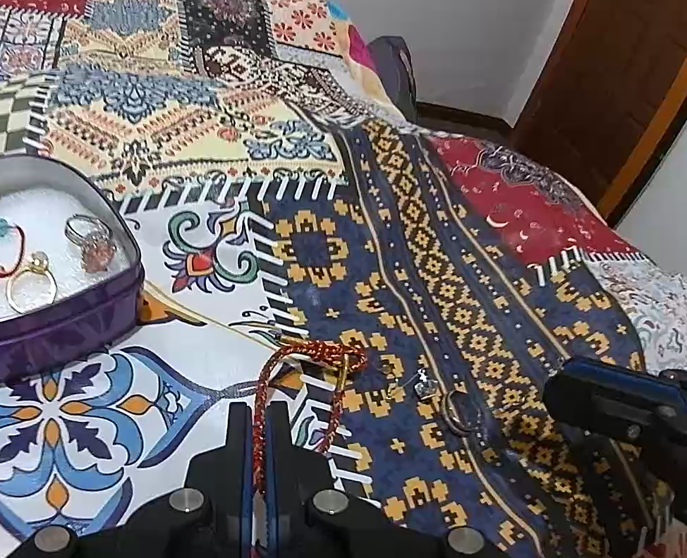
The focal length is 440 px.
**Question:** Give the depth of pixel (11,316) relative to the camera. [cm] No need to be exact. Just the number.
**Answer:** 10

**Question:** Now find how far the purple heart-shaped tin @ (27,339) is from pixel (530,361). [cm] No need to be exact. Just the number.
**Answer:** 22

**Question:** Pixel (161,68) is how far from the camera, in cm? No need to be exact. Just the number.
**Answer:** 46

